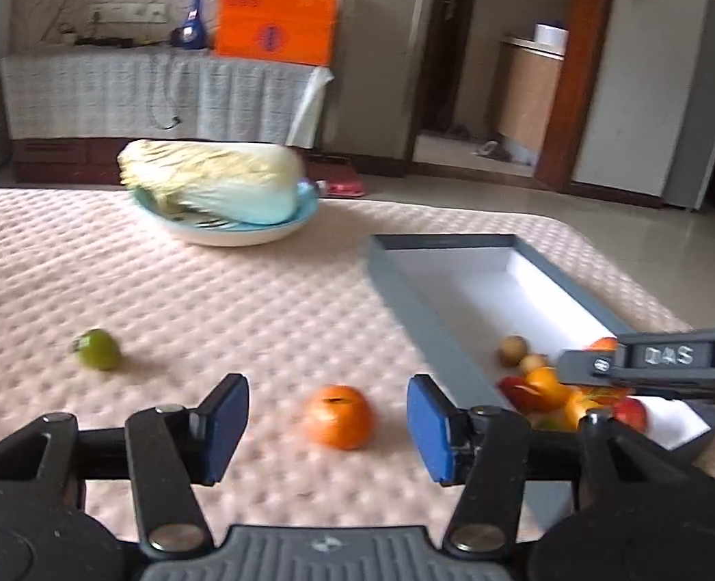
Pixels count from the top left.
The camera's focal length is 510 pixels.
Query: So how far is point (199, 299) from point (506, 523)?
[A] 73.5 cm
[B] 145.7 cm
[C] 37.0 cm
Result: [C] 37.0 cm
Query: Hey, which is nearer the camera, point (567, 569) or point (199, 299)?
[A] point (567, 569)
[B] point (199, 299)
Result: [A] point (567, 569)
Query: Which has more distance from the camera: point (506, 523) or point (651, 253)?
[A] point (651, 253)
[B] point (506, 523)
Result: [A] point (651, 253)
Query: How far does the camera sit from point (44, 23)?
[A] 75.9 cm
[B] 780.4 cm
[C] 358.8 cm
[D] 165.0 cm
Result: [D] 165.0 cm
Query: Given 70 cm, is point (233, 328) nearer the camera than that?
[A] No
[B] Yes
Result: [B] Yes
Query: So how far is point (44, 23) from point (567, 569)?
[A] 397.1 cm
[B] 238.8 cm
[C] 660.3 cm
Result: [B] 238.8 cm
